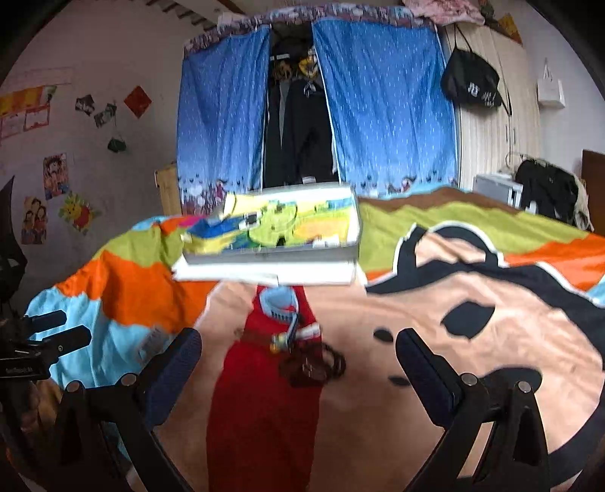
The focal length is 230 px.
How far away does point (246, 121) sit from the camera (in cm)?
106.5

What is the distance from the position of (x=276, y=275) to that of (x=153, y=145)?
266.1 cm

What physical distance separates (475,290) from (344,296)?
9.12 inches

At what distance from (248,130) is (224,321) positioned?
3.629 feet

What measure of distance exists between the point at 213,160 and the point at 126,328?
1.204 meters

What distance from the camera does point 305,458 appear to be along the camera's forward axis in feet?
0.484

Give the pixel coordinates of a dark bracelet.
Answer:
(313, 365)

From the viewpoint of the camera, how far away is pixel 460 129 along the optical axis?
0.861 m

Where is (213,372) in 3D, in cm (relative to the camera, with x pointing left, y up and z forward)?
(9.6, -12.3, 23.2)

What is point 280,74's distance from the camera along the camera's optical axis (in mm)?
987

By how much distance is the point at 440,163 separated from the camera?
916 mm

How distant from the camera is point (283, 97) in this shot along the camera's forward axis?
1.015m

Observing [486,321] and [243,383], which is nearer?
[243,383]

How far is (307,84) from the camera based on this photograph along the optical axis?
1022mm

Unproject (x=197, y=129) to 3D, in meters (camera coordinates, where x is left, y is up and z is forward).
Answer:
(0.629, 0.833, 1.167)

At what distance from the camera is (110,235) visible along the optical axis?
5.598 feet

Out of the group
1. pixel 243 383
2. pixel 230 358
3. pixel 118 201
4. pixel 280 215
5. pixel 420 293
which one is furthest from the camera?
pixel 118 201

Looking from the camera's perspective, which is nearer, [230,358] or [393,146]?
[230,358]
